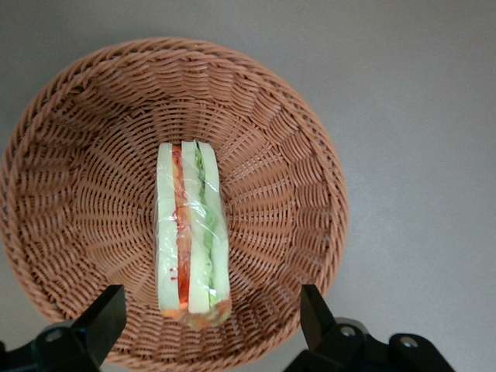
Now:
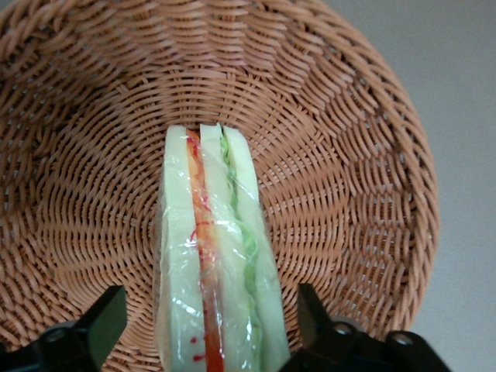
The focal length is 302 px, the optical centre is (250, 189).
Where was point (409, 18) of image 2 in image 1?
[331, 56]
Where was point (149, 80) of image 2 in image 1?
[145, 111]
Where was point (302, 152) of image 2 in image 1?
[256, 157]
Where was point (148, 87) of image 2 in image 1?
[145, 116]
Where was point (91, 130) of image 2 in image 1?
[108, 148]
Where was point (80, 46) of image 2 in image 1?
[99, 94]
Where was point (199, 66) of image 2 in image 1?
[180, 100]
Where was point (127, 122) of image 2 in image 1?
[132, 141]
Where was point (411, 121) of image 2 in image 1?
[321, 134]
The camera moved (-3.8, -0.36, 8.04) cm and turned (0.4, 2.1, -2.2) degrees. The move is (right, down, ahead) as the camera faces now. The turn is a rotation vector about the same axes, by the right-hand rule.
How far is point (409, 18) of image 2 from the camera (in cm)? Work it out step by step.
Same point in image 1: (331, 56)
Lens distortion: small
Without the rotation = (331, 56) rotated by (-0.4, -2.1, 2.2) degrees = (324, 63)
Disparity in x = 324 − 409 = -85 px
Pixels from centre = 324 − 250 = 74 px
Depth = (focal length × move right − pixels from centre × move ahead) / disparity = (302 × (-3.8) − 74 × 8.04) / (-85) = (-1147.6 − 594.96) / (-85) = -1742.56 / (-85) = 20.5 cm
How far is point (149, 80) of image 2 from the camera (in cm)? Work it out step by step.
Same point in image 1: (145, 111)
Lens distortion: small
Without the rotation = (145, 111) rotated by (-0.4, -2.1, 2.2) degrees = (136, 108)
Disparity in y = 108 − 80 = 28 px
Pixels from centre = 108 − 189 = -81 px
Depth = (focal length × move down − pixels from centre × move ahead) / disparity = (302 × (-0.36) − (-81) × 8.04) / 28 = (-108.72 − (-651.24)) / 28 = 542.52 / 28 = 19.4 cm
